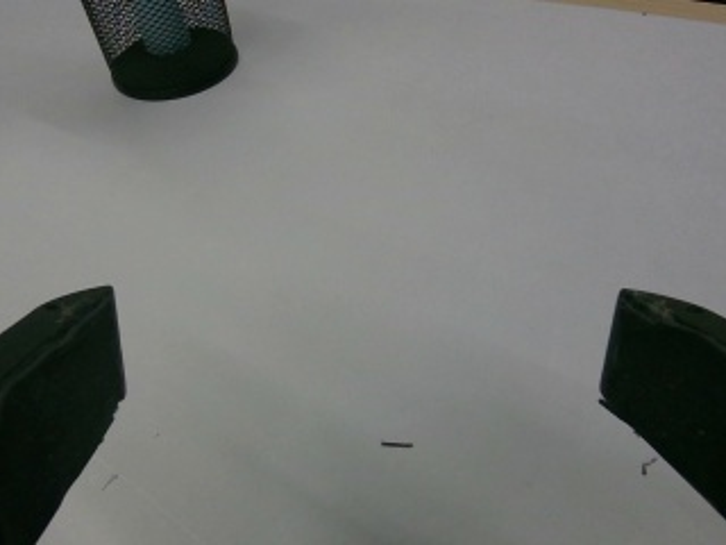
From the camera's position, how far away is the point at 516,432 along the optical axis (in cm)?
15.8

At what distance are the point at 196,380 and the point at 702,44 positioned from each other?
33.5cm

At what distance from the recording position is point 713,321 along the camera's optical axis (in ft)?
0.26

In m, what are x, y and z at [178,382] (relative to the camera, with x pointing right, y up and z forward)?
(-0.065, -0.039, 0.168)

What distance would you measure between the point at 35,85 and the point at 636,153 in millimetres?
356

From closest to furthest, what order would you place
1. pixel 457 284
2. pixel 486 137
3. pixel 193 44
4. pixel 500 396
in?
pixel 500 396 → pixel 457 284 → pixel 486 137 → pixel 193 44

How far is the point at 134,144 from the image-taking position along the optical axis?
260 mm

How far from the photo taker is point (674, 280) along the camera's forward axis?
0.19 meters

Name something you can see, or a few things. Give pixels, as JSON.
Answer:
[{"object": "mesh cup", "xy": [164, 42]}]

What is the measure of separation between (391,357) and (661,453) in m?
0.10

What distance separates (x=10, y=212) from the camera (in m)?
0.23

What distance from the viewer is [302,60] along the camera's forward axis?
312 mm

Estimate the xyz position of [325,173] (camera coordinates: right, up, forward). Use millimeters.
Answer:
(-19, 48, 239)

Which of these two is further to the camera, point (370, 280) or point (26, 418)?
point (370, 280)

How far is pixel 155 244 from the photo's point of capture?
0.694 feet

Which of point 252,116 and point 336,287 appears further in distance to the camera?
point 252,116

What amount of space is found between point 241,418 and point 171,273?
7.4 cm

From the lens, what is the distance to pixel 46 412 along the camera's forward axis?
6.1cm
